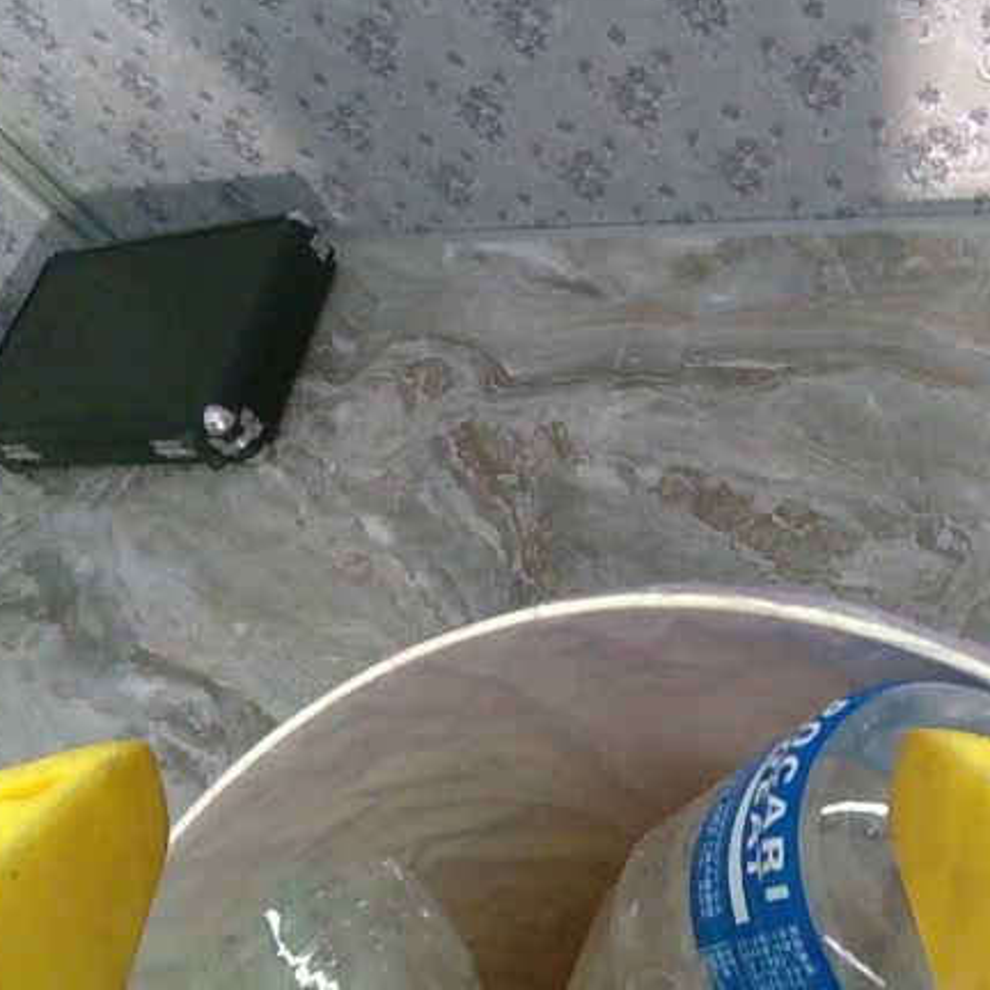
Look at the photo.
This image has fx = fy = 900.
Which is nearer the gripper: the blue-labelled Pocari bottle, or the pale pink bin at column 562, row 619?
[A] the pale pink bin
[B] the blue-labelled Pocari bottle
B
